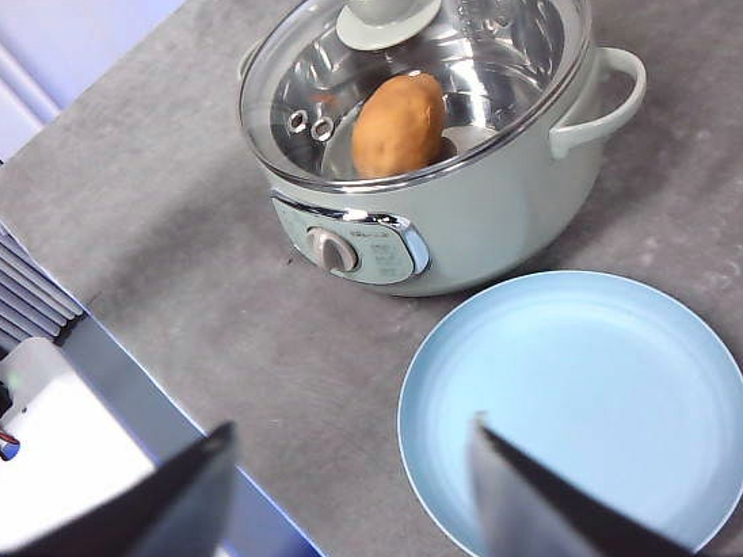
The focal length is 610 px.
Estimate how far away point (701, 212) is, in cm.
42.9
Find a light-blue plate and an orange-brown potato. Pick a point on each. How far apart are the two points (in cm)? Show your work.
Light-blue plate: at (580, 404), depth: about 38.5 cm
Orange-brown potato: at (397, 124), depth: about 42.9 cm
Gap across the image: about 22.1 cm
Depth gap = 42.9 - 38.5 = 4.4 cm
Straight-line distance = sqrt(gap across the image^2 + depth gap^2) = sqrt(22.1^2 + 4.4^2) = 22.5 cm
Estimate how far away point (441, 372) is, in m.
0.42
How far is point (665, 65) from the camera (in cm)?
50.6
